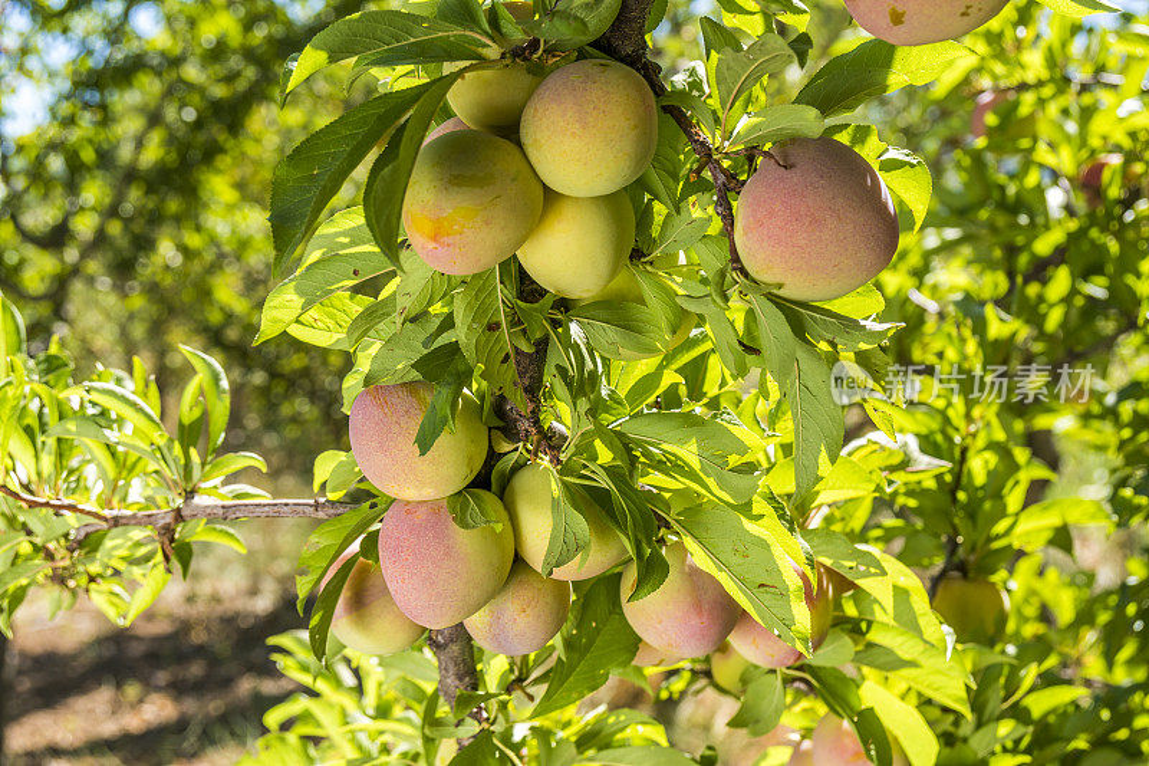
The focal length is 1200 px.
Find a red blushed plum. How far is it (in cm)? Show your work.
Location: (816, 220)
Opposite edges: (749, 181), (888, 263)
Apparent size = √((888 - 749)² + (263 - 181)²) = 161 px
True size ≈ 5.3 cm
Depth = focal length · true size / apparent size = 1200 · 5.3 / 161 = 39.5 cm
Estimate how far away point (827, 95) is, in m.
0.42
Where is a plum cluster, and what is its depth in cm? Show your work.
Location: (513, 555)
Opposite edges: (354, 451), (797, 654)
Apparent size = √((797 - 354)² + (654 - 451)²) = 487 px
True size ≈ 19.2 cm
Depth = focal length · true size / apparent size = 1200 · 19.2 / 487 = 47.3 cm
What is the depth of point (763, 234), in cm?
39.1
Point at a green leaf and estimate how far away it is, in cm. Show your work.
Location: (387, 43)
Opposite edges: (299, 55), (490, 40)
Apparent size = √((490 - 299)² + (55 - 40)²) = 192 px
True size ≈ 5.9 cm
Depth = focal length · true size / apparent size = 1200 · 5.9 / 192 = 36.9 cm
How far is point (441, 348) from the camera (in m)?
0.44
